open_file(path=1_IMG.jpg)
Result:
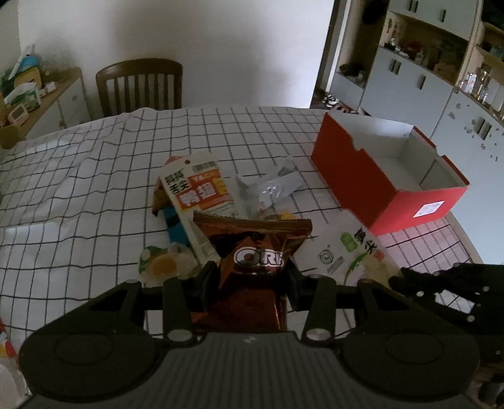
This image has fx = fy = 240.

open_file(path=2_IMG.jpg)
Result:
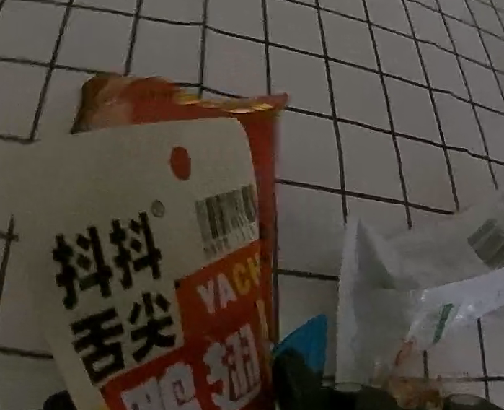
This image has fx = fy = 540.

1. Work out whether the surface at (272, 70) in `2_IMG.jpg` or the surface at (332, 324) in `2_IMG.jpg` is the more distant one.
The farther one is the surface at (272, 70) in `2_IMG.jpg`.
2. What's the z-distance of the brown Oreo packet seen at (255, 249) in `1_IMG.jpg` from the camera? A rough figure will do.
Its depth is about 13 centimetres.
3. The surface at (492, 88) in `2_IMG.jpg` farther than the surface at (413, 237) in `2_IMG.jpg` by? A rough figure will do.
Around 11 centimetres deeper.
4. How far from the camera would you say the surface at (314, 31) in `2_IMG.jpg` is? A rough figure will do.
Depth: 33 centimetres.
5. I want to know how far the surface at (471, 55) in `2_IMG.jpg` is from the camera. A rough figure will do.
Estimated at 38 centimetres.
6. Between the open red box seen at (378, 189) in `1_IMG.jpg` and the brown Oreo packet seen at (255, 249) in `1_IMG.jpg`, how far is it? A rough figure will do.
It comes to 24 centimetres.
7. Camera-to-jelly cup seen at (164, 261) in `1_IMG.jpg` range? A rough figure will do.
Close to 24 centimetres.
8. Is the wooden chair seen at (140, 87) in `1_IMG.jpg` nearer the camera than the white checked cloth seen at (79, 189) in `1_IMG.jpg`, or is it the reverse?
the white checked cloth
